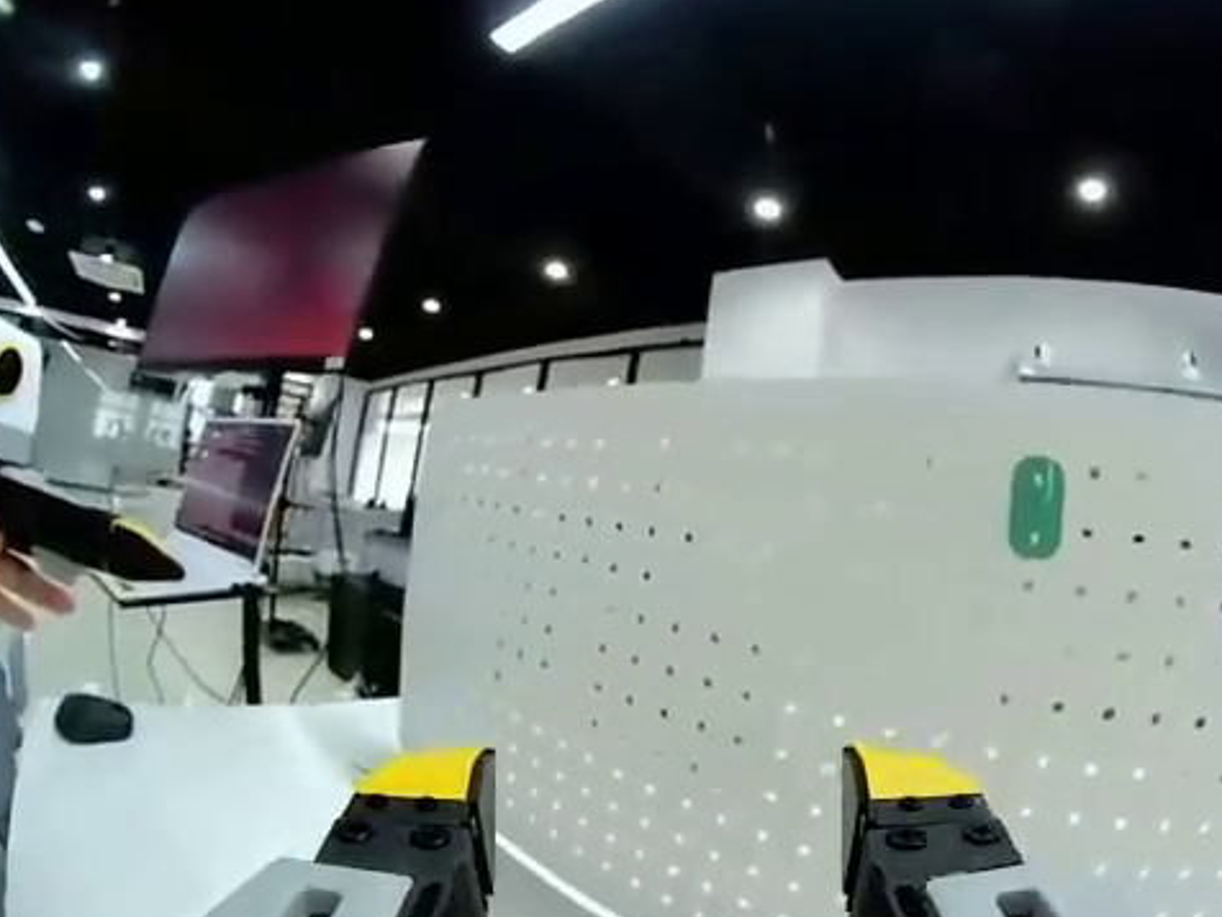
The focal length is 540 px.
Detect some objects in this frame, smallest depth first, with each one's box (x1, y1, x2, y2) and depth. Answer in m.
green plastic part: [1009, 457, 1065, 560], 0.198 m
laptop: [108, 419, 298, 606], 0.674 m

